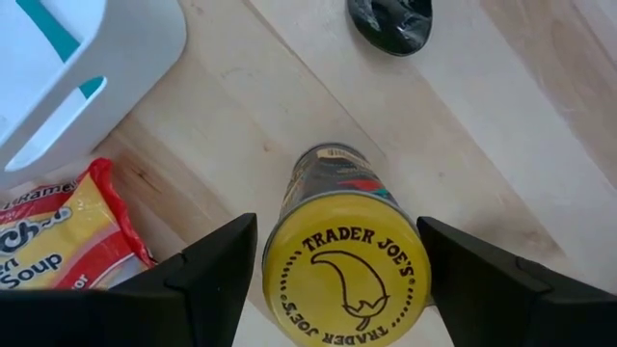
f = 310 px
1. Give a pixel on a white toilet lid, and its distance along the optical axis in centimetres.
Not in view.
2. depth from camera for point (280, 111)
In centimetres, please.
Approx. 18.1 cm.
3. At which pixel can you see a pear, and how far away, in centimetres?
Pear not found.
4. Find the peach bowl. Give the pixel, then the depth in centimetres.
Can't see any peach bowl.
5. is there a yellow lid here
True or false?
True.
6. Point (275, 26) closer than 30 cm to the lens? True or false?
True.
